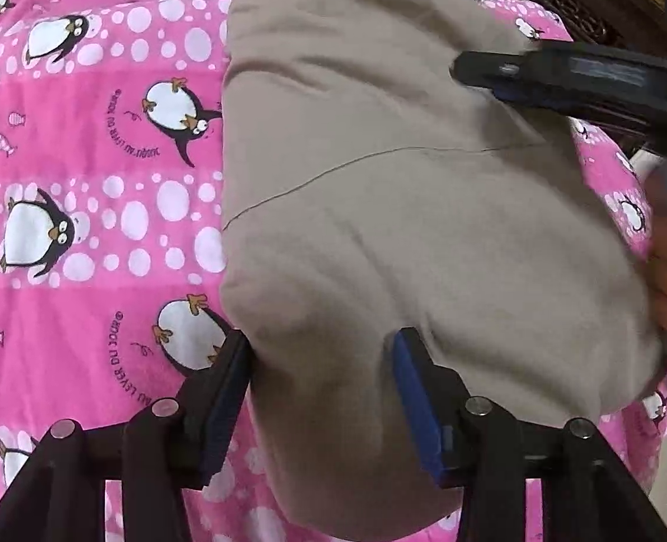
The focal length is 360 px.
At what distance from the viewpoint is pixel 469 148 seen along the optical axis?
0.154 metres

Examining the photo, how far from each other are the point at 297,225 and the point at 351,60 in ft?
0.290

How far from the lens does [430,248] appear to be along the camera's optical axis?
13.7 cm

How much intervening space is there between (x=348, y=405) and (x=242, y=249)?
0.065 meters

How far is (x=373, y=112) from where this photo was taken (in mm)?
150

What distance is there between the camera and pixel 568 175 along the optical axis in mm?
155

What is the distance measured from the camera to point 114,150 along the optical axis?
0.573 feet

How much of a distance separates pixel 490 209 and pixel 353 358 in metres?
0.089

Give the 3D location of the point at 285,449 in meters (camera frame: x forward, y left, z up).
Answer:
(0.117, 0.017, -0.064)

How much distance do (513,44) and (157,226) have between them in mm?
223

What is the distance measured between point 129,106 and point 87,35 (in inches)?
2.56

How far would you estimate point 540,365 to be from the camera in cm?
13.0

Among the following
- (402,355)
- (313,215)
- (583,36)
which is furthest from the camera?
(583,36)

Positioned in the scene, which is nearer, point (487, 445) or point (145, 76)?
point (487, 445)

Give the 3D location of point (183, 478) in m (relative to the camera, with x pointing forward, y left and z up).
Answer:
(0.064, 0.031, -0.045)

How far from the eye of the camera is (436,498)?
0.111m

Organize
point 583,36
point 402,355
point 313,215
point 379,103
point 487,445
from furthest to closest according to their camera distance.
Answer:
point 583,36 > point 379,103 > point 313,215 > point 402,355 > point 487,445

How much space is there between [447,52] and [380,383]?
166 millimetres

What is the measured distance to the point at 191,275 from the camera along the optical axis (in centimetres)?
17.3

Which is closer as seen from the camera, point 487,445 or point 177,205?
point 487,445

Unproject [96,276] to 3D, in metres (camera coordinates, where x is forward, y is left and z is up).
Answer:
(0.155, 0.120, -0.005)

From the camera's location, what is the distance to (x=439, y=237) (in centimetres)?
13.9
